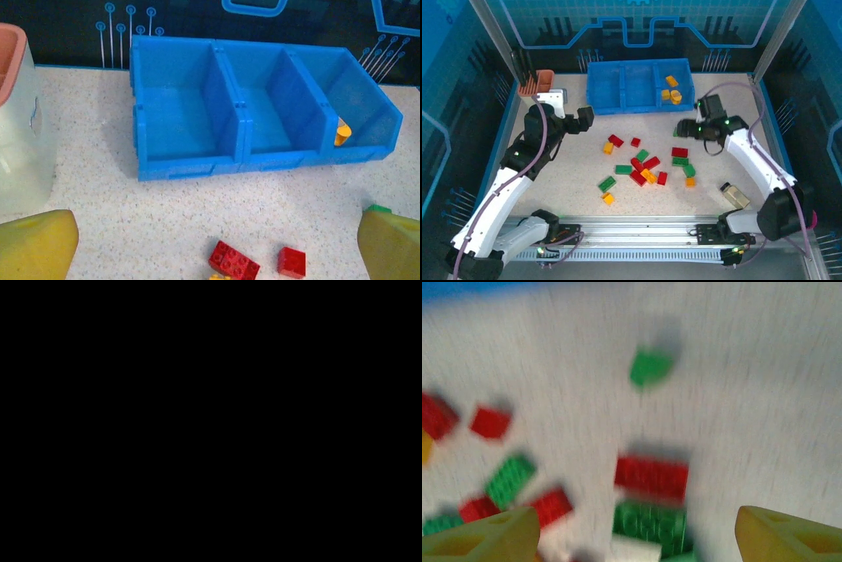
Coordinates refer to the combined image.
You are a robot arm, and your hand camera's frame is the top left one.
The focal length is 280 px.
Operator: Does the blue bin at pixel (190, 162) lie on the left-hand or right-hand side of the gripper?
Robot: Left
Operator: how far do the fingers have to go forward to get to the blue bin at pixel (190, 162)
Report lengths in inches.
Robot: 10.6 inches
